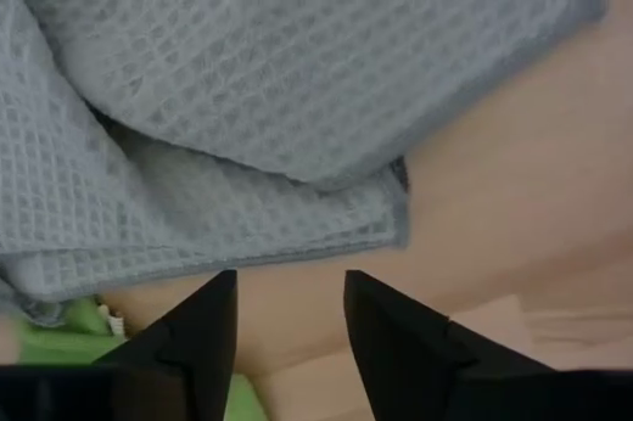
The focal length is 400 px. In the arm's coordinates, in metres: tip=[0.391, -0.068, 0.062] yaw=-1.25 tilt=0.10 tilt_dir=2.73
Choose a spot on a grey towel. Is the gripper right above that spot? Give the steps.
Grey towel: at (33, 211)
Where the gripper would land: (293, 209)
Offset right in the picture ~ -0.106 m
Offset up in the picture ~ 0.001 m
Picture right, in the arm's axes = (cos(yaw), sin(yaw)) = (cos(-1.25), sin(-1.25)) = (0.315, -0.949)
Picture up, in the arm's axes = (-sin(yaw), cos(yaw)) = (0.949, 0.315)
Move = offset right * picture right + offset up * picture up = -0.106 * (0.315, -0.949) + 0.001 * (0.949, 0.315) = (-0.032, 0.101) m
New position = tip + move = (0.391, -0.068) + (-0.032, 0.101) = (0.359, 0.033) m
Distance to move = sqrt((-0.032)**2 + 0.101**2) = 0.106 m
Lined up (within 0.02 m)? 0.106 >= 0.02, so no
